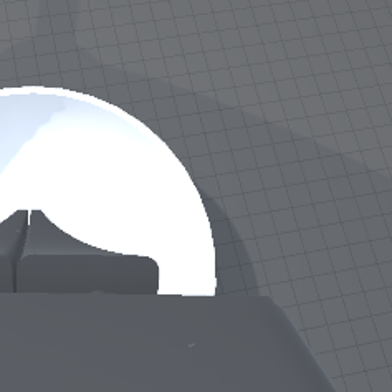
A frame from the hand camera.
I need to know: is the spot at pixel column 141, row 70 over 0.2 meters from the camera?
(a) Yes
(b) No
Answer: a
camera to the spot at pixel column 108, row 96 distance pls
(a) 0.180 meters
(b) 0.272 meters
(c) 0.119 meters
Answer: b
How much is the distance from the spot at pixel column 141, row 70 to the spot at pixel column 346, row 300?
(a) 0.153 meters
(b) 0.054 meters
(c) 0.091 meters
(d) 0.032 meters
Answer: a
